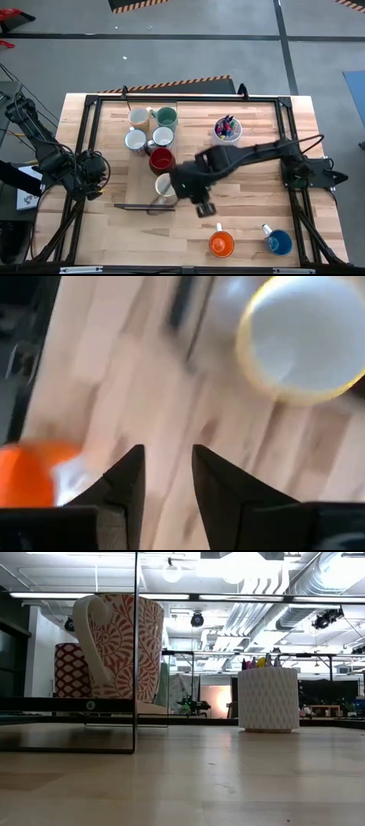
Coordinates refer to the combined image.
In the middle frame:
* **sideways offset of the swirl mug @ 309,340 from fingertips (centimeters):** 9.5 to the right
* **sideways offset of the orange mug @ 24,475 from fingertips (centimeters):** 14.1 to the left
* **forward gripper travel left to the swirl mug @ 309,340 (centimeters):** 7.0
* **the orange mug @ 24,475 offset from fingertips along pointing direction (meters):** 0.126
